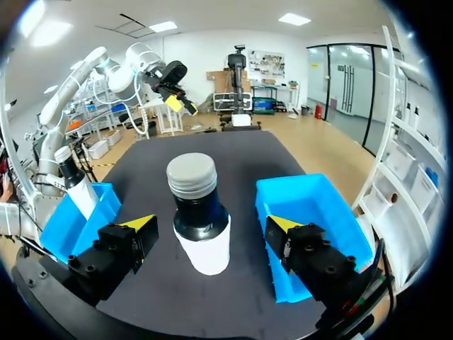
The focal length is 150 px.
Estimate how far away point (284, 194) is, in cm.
30.1
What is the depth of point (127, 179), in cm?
42.0
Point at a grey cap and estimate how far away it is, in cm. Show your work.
Position in the image: (191, 171)
Edge pixels: (167, 180), (215, 171)
Size in the image = sqrt((215 - 167)^2 + (180 - 171)^2) = 49 px
Actual size: about 3.8 cm
Distance from the camera = focal length * actual size / size in the image = 150 * 3.8 / 49 = 11.6 cm
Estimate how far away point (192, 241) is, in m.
0.131
